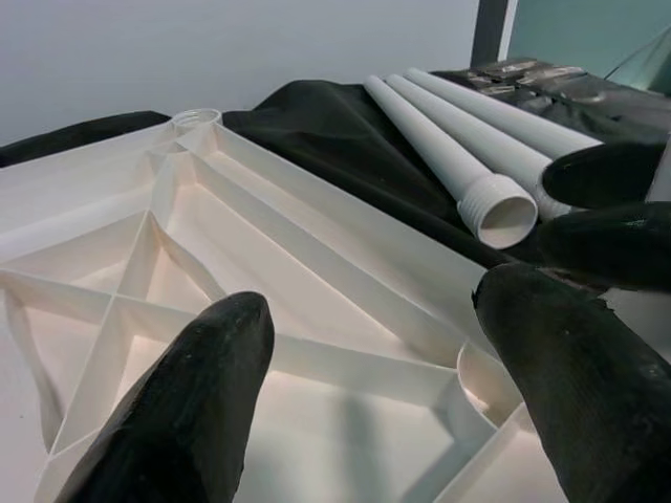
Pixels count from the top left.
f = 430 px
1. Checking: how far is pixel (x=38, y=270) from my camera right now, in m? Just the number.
0.253
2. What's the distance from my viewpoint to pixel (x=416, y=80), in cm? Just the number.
54.3
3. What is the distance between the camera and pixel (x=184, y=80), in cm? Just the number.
50.5
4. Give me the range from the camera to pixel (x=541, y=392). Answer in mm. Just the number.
76
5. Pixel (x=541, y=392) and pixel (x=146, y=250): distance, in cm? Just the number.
24.8
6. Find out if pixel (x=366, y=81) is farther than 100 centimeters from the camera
no
